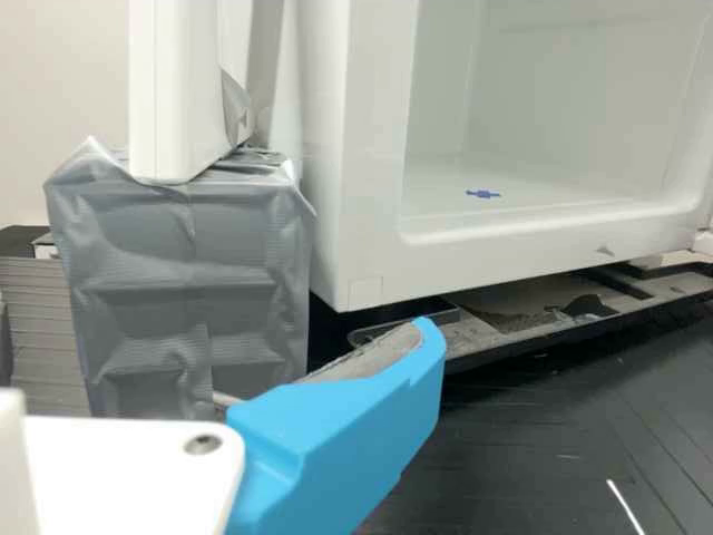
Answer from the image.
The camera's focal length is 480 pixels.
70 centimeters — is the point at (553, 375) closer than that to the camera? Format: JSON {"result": true}
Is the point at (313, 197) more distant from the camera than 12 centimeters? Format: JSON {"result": true}
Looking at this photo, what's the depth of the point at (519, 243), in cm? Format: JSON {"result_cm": 28.4}
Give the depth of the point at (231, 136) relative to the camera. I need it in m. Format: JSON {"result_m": 0.229}
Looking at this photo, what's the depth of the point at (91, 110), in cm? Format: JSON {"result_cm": 67.5}
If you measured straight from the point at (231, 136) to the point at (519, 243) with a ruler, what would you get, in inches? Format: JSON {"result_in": 6.7}
